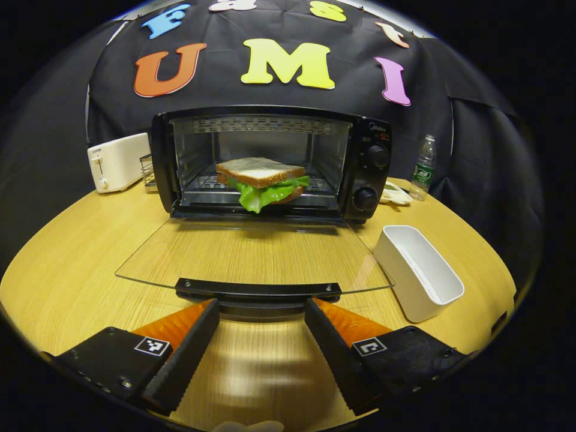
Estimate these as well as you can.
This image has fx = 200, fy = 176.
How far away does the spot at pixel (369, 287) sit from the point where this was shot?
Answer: approximately 19.4 centimeters
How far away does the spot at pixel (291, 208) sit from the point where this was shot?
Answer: approximately 28.1 centimeters
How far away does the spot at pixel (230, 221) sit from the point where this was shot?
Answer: approximately 29.9 centimeters
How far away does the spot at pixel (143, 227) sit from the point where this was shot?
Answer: approximately 25.9 centimeters
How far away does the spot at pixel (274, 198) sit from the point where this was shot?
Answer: approximately 24.3 centimeters
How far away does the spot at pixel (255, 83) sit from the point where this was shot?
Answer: approximately 48.8 centimeters
